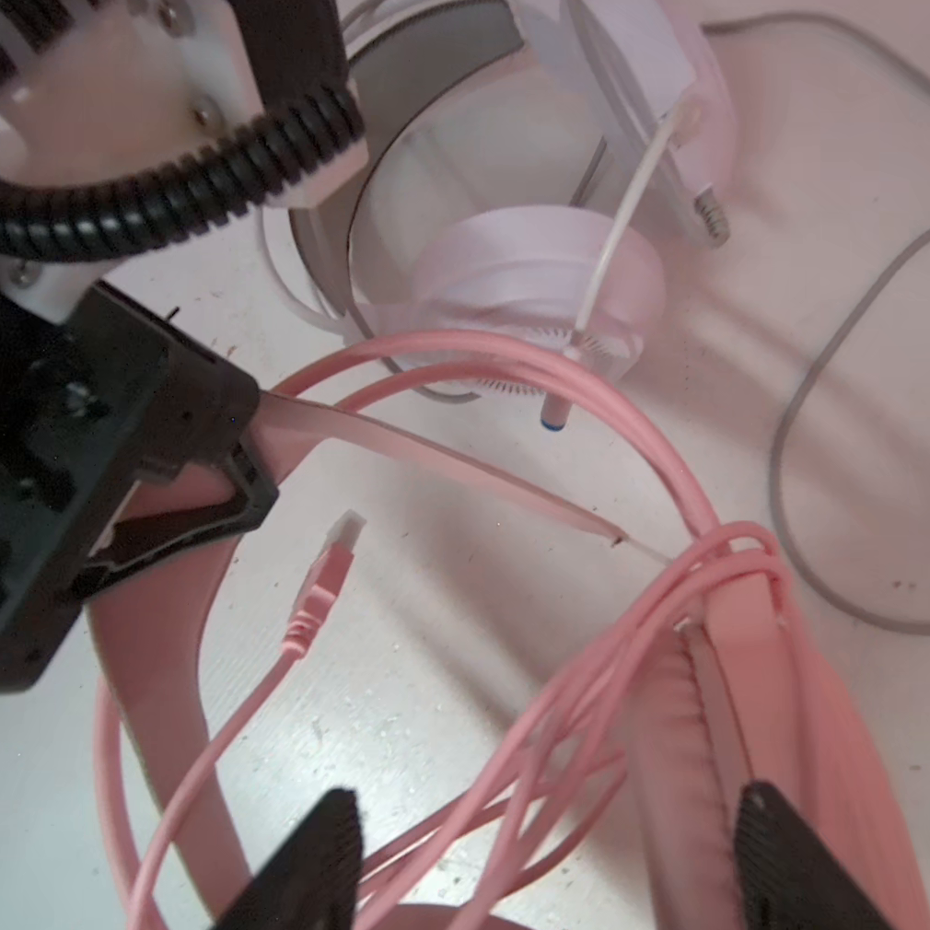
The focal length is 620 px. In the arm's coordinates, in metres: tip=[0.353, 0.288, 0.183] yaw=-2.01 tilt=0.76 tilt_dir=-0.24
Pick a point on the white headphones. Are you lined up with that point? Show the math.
White headphones: pixel (563, 156)
Going straight down, the gripper lands at: (617, 711)
Error right in the image: about -0.019 m
Error up in the image: about 0.252 m
Image right, in the arm's axes = (cos(yaw), sin(yaw)) = (cos(-2.01), sin(-2.01)) = (-0.425, -0.905)
Image up, in the arm's axes = (-sin(yaw), cos(yaw)) = (0.905, -0.425)
Move = error right * image right + error up * image up = -0.019 * (-0.425, -0.905) + 0.252 * (0.905, -0.425) = (0.236, -0.090) m
Goal = tip + move = (0.353, 0.288) + (0.236, -0.090) = (0.589, 0.198) m
Distance to move = sqrt(0.236^2 + (-0.090)^2) = 0.253 m
Lined up (within 0.02 m)? 0.253 >= 0.02, so no
